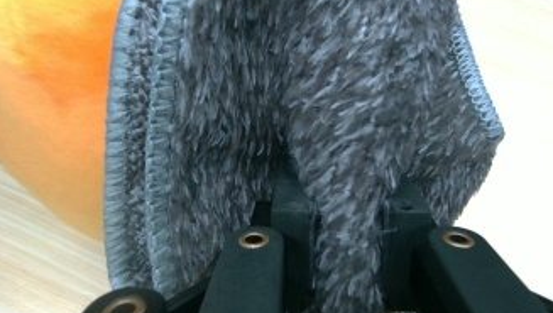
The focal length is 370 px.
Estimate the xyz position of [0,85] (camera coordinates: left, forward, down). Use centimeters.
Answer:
(7.8, 11.0, -2.0)

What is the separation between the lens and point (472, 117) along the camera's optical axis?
8.9cm

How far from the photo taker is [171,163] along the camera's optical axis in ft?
0.251

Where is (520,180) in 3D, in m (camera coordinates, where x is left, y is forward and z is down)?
(-0.172, 0.246, 0.017)

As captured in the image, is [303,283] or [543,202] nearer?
[303,283]

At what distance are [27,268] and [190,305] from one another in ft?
0.680

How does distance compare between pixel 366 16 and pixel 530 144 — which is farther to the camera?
pixel 530 144

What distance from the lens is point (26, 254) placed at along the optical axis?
22.6 centimetres

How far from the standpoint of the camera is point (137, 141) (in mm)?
76

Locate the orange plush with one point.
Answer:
(27, 73)

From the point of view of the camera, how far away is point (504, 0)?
0.341m

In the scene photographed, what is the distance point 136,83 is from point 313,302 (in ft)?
0.186

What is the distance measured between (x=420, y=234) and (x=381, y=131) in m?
0.022

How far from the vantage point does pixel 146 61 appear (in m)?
0.072

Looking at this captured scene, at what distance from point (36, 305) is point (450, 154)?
0.230 meters

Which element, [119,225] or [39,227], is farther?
[39,227]

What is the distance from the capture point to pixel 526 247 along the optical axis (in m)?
0.224

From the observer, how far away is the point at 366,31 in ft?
0.223
